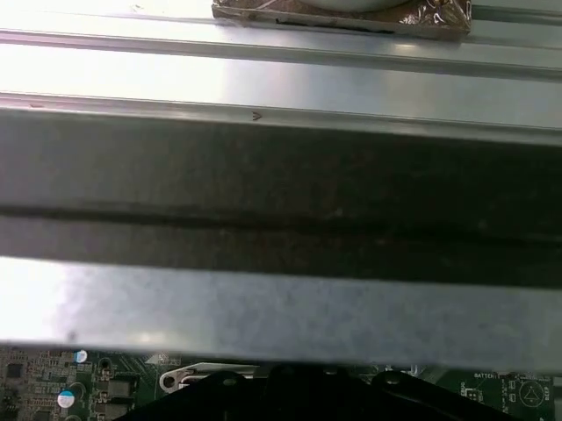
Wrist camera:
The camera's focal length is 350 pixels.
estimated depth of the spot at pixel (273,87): 21.4 cm.
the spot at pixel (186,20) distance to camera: 21.6 cm.
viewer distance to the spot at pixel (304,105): 21.3 cm.
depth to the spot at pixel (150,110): 21.2 cm.
